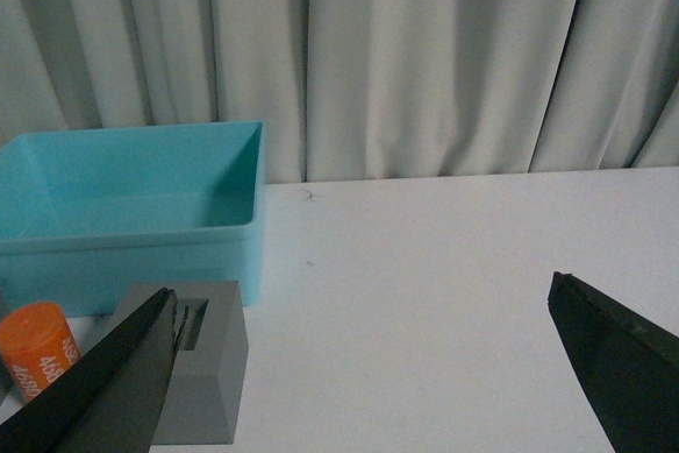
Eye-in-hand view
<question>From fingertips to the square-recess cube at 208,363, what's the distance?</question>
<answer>The gap is 23.2 centimeters.</answer>
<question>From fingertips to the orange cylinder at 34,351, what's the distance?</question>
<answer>The gap is 31.5 centimeters.</answer>
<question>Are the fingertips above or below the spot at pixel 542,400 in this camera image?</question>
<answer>In the camera image, the fingertips are above the spot at pixel 542,400.</answer>
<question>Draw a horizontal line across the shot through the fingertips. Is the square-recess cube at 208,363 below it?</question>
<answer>Yes.</answer>
